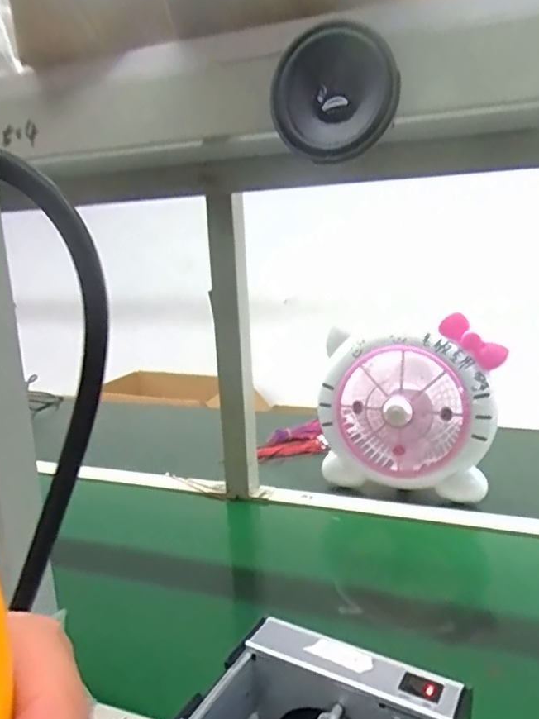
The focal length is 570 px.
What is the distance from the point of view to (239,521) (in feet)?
2.92

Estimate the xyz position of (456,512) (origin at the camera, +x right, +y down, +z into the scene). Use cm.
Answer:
(26.9, 22.0, 82.2)

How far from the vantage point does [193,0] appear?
353mm

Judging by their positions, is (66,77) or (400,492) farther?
(400,492)

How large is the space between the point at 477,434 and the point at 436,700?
1.798 feet

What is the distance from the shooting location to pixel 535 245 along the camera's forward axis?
209.9cm

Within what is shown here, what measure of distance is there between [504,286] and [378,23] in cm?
220.7

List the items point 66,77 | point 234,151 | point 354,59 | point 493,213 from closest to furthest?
point 354,59 < point 66,77 < point 234,151 < point 493,213

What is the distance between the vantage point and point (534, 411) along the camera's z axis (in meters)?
2.34

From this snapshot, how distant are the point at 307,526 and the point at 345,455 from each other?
126 mm

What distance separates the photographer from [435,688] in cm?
30.3

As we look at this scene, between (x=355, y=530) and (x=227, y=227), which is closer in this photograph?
(x=227, y=227)

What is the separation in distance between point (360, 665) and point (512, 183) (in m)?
1.99

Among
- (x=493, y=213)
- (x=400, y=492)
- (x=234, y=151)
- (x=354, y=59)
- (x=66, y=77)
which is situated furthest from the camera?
(x=493, y=213)

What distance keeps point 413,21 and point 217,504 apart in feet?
2.48

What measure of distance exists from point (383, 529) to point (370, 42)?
759mm

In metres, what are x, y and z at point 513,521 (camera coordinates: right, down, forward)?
(0.335, 0.223, 0.787)

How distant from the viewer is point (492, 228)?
6.936 ft

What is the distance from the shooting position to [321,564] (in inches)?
35.33

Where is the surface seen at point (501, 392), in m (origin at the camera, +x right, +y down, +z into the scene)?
(0.964, 0.140, 2.386)

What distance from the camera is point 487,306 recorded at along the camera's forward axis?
7.890 ft

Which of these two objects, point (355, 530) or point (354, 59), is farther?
point (355, 530)

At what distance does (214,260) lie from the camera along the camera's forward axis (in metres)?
0.84
